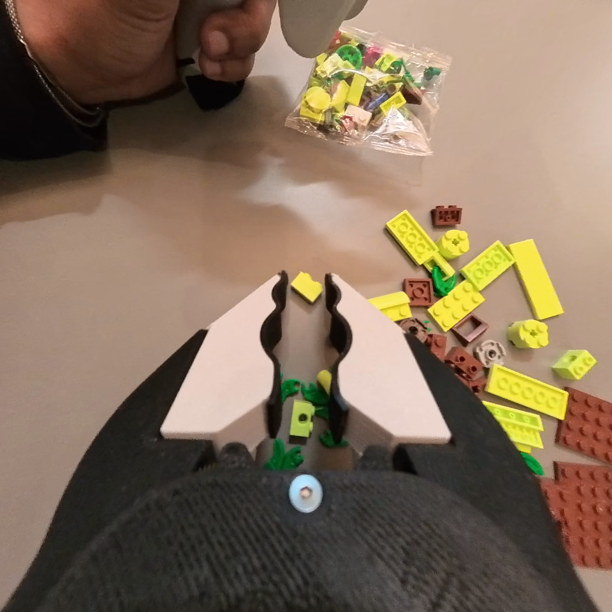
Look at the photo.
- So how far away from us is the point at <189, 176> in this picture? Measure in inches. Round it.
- 7 inches
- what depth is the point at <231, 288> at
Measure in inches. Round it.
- 6 inches
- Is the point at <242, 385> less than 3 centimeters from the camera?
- no
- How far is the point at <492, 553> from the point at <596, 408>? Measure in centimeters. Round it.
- 18 centimeters
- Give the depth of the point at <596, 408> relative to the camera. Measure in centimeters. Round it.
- 16 centimeters
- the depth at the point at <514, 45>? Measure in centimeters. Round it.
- 20 centimeters
